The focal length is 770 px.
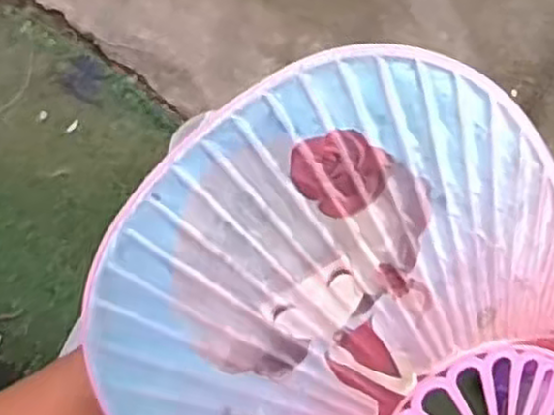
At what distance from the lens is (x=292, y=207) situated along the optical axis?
15.17 inches

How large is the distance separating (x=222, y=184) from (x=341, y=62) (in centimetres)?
8.5

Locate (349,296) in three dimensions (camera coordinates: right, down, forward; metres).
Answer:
(0.037, 0.046, 0.390)

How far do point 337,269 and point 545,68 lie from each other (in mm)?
877

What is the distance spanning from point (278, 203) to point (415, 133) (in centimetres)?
7.7

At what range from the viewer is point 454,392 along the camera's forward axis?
40.3 cm

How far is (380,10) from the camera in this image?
4.016 ft

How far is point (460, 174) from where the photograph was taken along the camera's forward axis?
384mm

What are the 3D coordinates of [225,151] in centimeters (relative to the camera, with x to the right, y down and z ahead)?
(-2.6, -2.8, 38.4)

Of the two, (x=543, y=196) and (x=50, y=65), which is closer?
(x=543, y=196)

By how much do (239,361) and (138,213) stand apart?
0.09 m

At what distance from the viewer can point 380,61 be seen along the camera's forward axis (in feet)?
1.23

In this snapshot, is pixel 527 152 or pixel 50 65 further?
pixel 50 65

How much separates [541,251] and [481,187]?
5.0 centimetres

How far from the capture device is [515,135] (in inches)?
15.00

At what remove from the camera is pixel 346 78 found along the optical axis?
1.237 feet

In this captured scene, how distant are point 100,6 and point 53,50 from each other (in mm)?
100

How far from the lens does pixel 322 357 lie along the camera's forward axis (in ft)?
1.29

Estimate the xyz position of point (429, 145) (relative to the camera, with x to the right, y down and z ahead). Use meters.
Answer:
(0.077, -0.031, 0.381)

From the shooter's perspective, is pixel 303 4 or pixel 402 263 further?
pixel 303 4

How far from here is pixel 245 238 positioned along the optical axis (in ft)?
1.27
